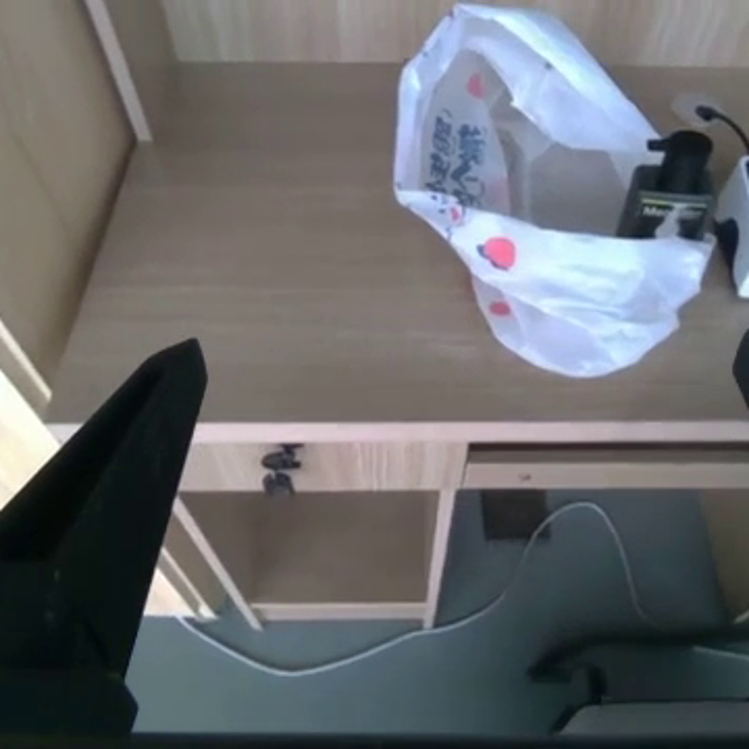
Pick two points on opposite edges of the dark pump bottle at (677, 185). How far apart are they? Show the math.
Real size ≈ 5.9 cm
Edge pixels: (631, 185), (710, 185)
Apparent size = 710 − 631 = 79 px
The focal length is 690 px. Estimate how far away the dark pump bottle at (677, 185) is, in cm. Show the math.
Distance from the camera = focal length × real size / apparent size = 690 × 5.9 / 79 = 51.5 cm
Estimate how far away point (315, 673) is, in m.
1.095
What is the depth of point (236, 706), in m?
1.065
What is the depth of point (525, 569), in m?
1.191
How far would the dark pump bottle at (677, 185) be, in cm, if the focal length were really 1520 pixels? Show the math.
Distance from the camera = focal length × real size / apparent size = 1520 × 5.9 / 79 = 113.5 cm
